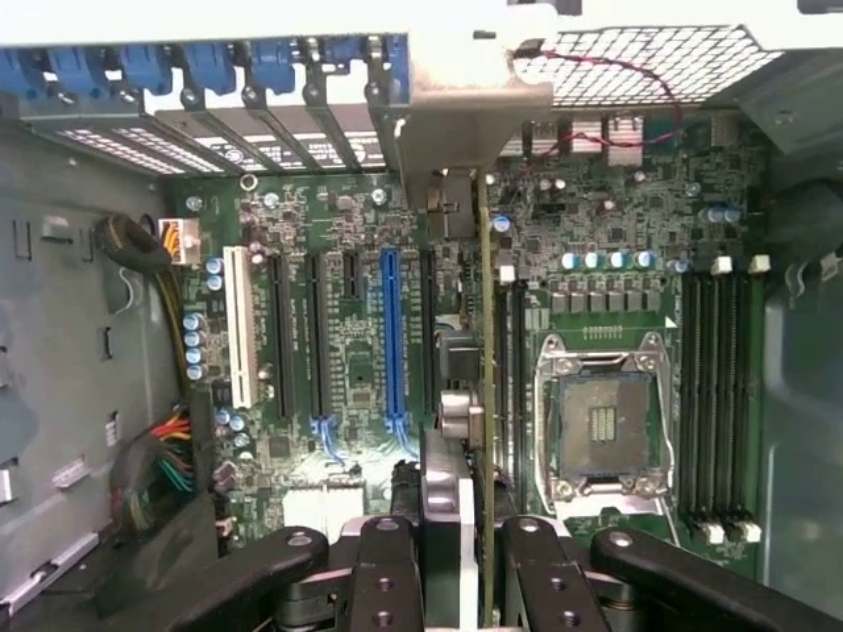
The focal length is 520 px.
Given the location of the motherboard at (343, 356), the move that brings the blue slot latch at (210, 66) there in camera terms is 2 cm to the right, 10 cm down and 13 cm forward.
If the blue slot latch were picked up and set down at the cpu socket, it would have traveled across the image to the right.
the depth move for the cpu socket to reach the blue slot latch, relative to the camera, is closer
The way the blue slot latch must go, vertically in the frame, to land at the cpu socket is down.
